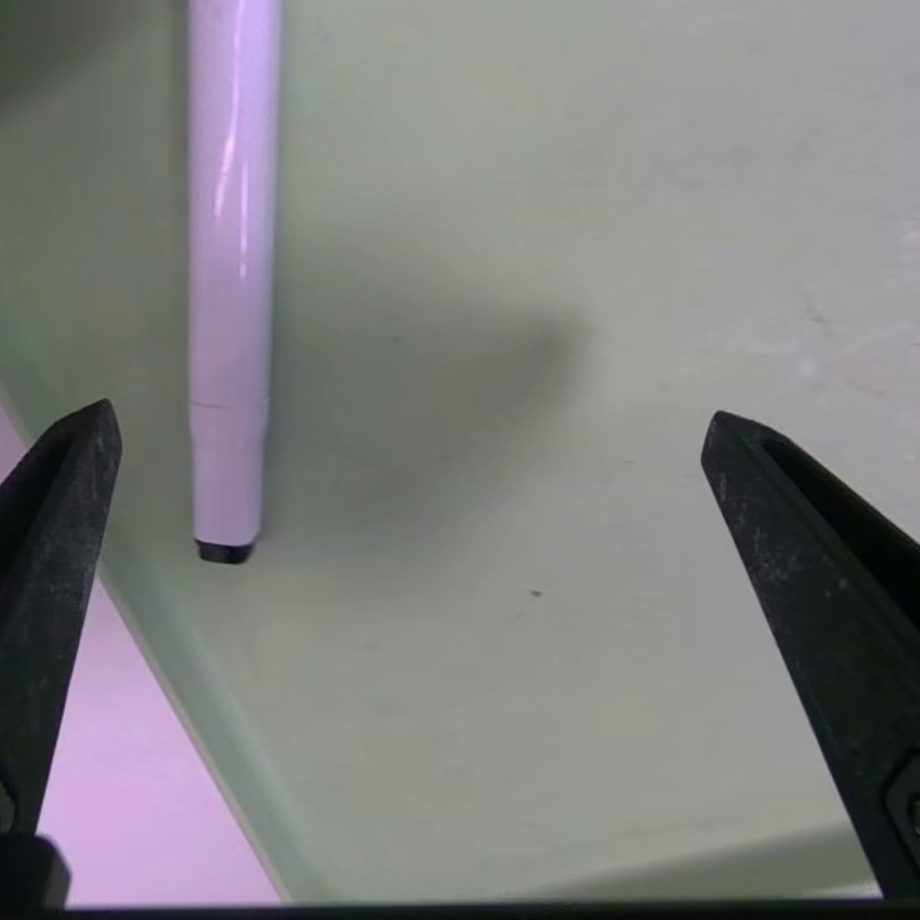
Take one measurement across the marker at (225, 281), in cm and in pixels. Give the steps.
Physical span ≈ 1.6 cm
Edge pixels: (188, 281), (271, 281)
Apparent span = 271 − 188 = 83 px
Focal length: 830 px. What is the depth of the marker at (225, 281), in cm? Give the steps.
Depth = focal length × physical span / apparent span = 830 × 1.6 / 83 = 16.0 cm
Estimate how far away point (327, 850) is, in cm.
21.5
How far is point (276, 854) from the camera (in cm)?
21.8
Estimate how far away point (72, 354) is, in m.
0.184
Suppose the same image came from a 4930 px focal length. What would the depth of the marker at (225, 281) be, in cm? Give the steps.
Depth = focal length × physical span / apparent span = 4930 × 1.6 / 83 = 95.0 cm
